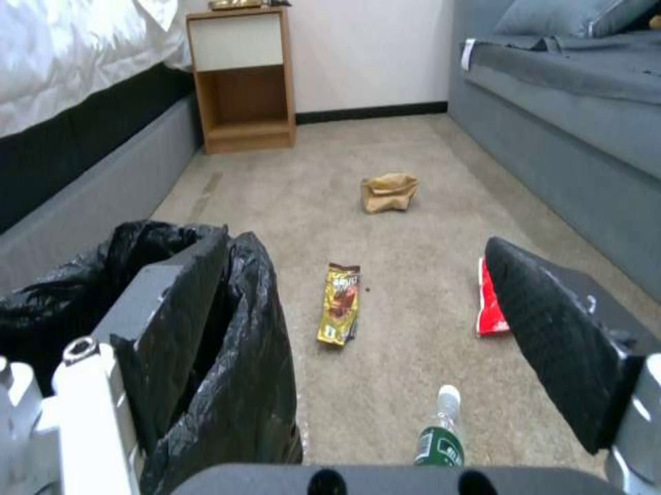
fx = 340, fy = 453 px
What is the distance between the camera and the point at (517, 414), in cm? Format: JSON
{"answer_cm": 52.8}
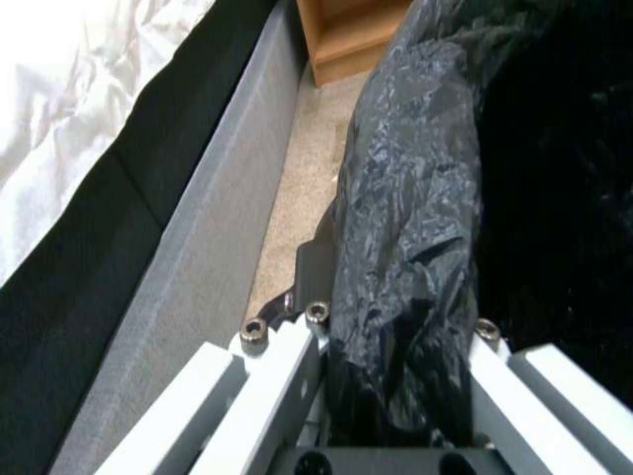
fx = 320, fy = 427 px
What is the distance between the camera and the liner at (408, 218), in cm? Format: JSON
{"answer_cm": 8.6}
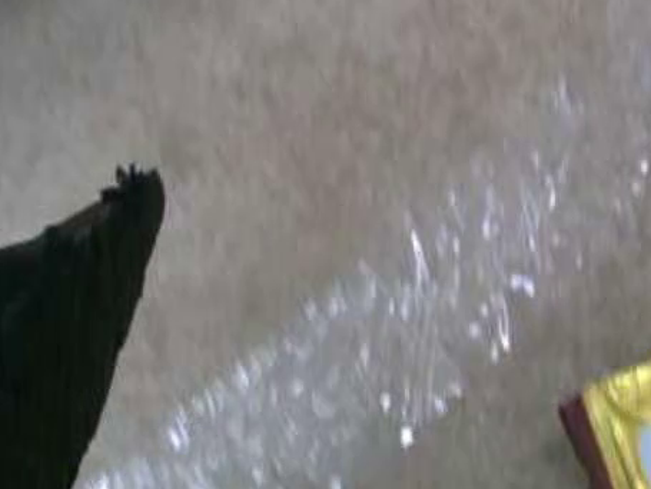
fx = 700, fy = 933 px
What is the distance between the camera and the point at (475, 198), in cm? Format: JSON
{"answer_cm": 21.9}
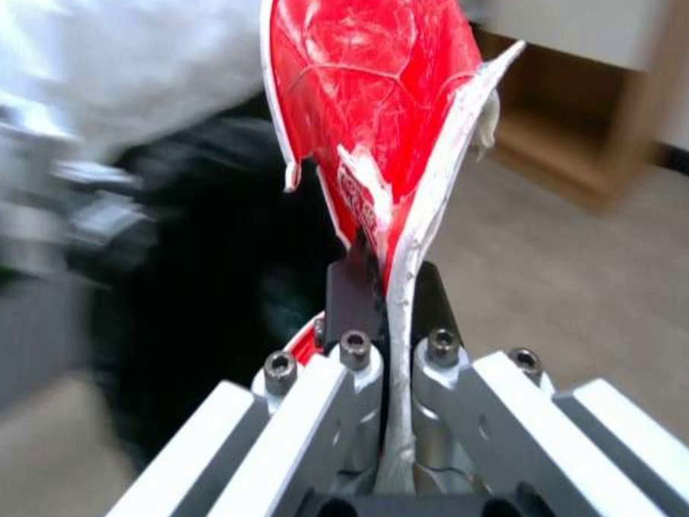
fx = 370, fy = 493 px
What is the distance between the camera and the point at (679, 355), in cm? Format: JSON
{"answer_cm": 66.9}
